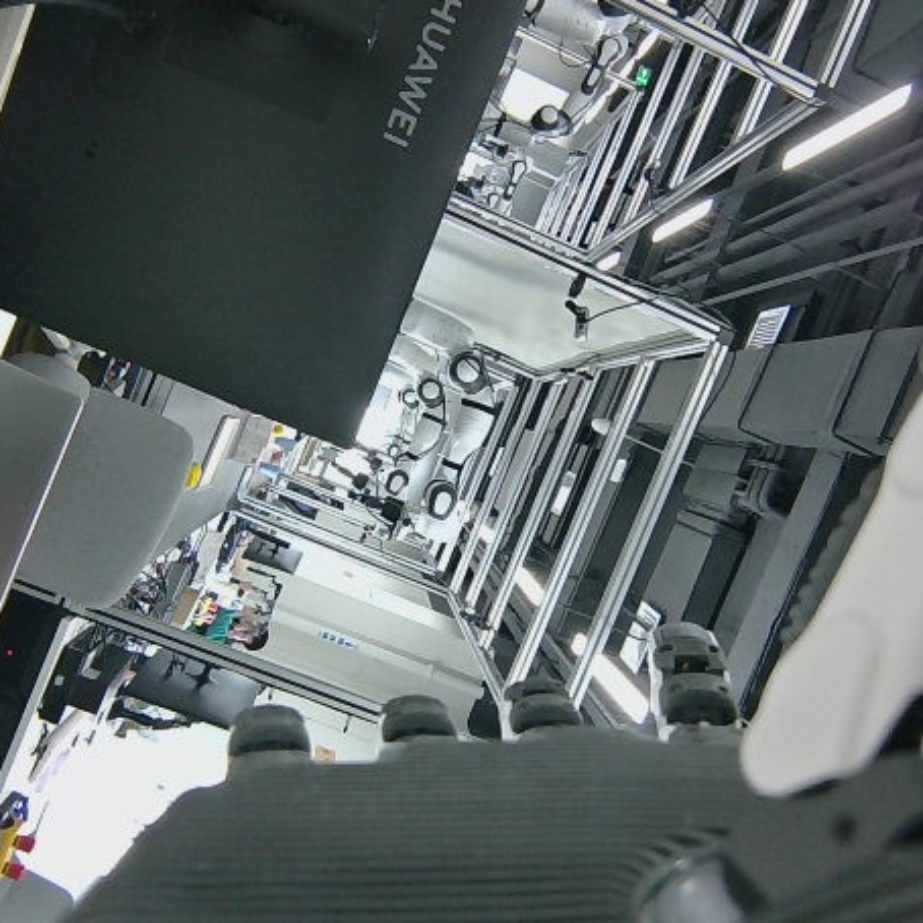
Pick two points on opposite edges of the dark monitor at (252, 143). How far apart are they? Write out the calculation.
Physical size: about 31.3 cm
Edge pixels: (22, 54), (439, 217)
Size in pixels = sqrt((439 - 22)^2 + (217 - 54)^2) = 448 px
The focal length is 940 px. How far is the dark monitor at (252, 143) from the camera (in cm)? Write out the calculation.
Distance from the camera = focal length * physical size / size in pixels = 940 * 31.3 / 448 = 65.7 cm
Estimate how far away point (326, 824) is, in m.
0.097
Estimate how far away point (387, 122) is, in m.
0.657
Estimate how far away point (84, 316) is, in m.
0.686
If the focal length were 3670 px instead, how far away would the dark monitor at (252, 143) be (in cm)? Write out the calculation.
Distance from the camera = focal length * physical size / size in pixels = 3670 * 31.3 / 448 = 256.4 cm
